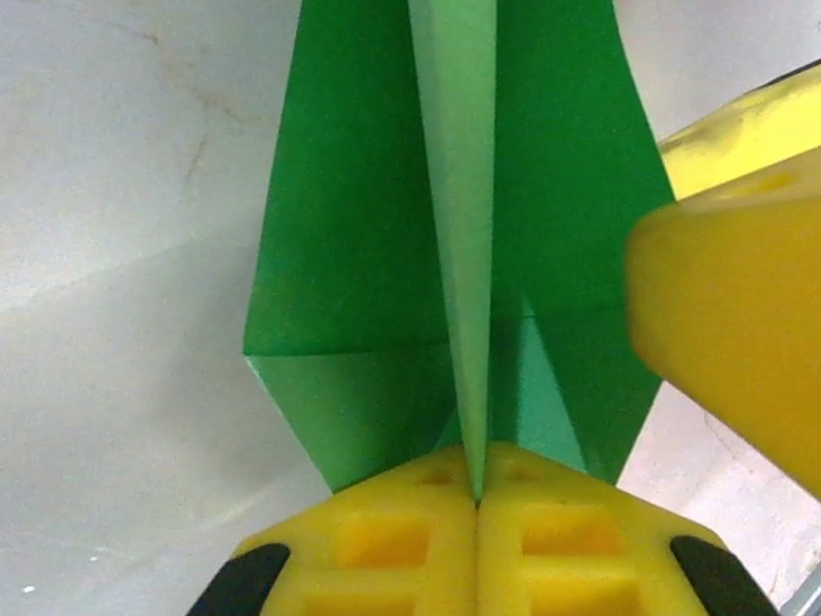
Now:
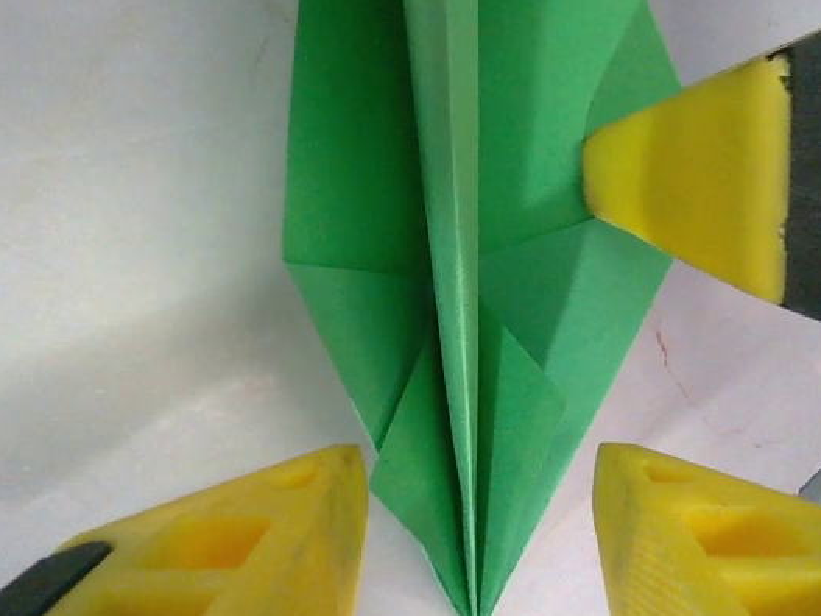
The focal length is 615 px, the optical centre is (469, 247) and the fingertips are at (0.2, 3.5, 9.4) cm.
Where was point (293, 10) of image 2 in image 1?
[240, 98]
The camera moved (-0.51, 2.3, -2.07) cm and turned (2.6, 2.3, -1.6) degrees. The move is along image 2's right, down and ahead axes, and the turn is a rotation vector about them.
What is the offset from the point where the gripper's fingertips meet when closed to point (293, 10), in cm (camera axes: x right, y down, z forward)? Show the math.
In image 1: (240, 98)
Lens distortion: small
With the camera's turn undone = (240, 98) rotated by (-2.6, -2.3, 1.6) degrees = (218, 118)
Parallax in y = 118 - 10 = 108 px
Pixels from centre = 118 - 247 = -129 px
Depth = (focal length * move down - pixels from centre * move ahead) / parallax = (615 * 2.3 - (-129) * (-2.07)) / 108 = (1414.5 - 267.03) / 108 = 1147.47 / 108 = 10.6 cm
Right of the camera = (x - centre x) * depth / focal length = (293 - 469) * 10.6 / 615 = -3.0 cm
Down from the camera = (y - centre y) * depth / focal length = (10 - 247) * 10.6 / 615 = -4.1 cm
From the fingertips = (right, down, depth) - fingertips = (-3.0, -4.1, 10.6) - (0.2, 3.5, 9.4) = (-3.2, -7.6, 1.2) cm
Would the fingertips close on that exact spot? no
